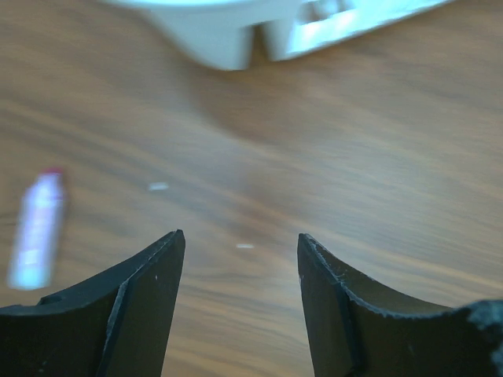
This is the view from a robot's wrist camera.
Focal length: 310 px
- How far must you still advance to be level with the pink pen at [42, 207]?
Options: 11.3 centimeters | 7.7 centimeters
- 7.7 centimeters
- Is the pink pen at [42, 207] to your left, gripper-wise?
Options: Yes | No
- Yes
